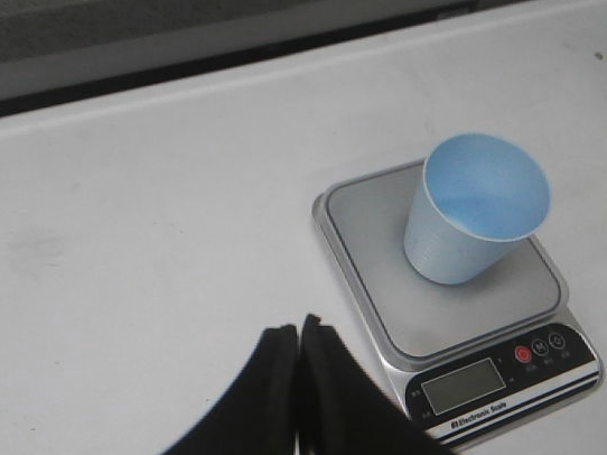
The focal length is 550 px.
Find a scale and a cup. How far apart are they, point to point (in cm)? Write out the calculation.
Scale: at (482, 355), depth ≈ 37.3 cm
Cup: at (482, 198), depth ≈ 36.6 cm
Difference in the image plane ≈ 10.5 cm
Depth difference = 37.3 - 36.6 = 0.7 cm
Distance = √(difference in the image plane² + depth difference²) = √(10.5² + 0.7²) = 10.5 cm
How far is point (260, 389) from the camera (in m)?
0.089
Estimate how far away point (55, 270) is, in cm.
39.6
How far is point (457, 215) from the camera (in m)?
0.388
